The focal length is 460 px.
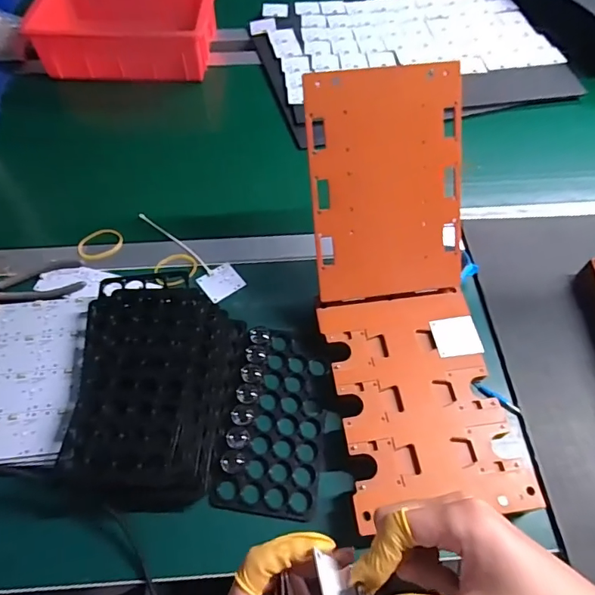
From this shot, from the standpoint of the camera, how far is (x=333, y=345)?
0.51m

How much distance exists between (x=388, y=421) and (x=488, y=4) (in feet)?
2.80

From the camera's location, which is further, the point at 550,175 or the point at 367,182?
the point at 550,175

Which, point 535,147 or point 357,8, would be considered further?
point 357,8

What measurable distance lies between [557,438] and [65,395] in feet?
1.66

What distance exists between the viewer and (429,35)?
851mm

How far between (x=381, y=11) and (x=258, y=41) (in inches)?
9.63

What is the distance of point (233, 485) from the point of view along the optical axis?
45.5 cm

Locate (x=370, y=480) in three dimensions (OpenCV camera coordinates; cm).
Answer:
(6.8, 16.9, 42.8)

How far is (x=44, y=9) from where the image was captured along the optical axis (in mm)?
768

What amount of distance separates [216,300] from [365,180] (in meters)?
0.23

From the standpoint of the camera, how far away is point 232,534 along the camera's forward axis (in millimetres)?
435

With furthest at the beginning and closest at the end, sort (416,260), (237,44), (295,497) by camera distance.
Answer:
(237,44) > (416,260) > (295,497)

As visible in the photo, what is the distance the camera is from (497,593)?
0.756ft

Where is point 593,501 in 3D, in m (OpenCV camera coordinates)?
(0.286, 0.198, 0.451)

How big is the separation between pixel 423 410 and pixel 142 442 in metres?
0.27

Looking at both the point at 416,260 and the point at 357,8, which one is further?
the point at 357,8

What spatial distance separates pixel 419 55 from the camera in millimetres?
812

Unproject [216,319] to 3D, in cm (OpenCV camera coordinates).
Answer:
(-9.2, 2.5, 52.6)

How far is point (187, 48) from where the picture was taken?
2.438 feet

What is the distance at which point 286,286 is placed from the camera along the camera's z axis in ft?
1.90

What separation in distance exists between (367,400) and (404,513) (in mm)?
214

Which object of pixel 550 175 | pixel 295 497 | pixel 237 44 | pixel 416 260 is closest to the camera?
pixel 295 497
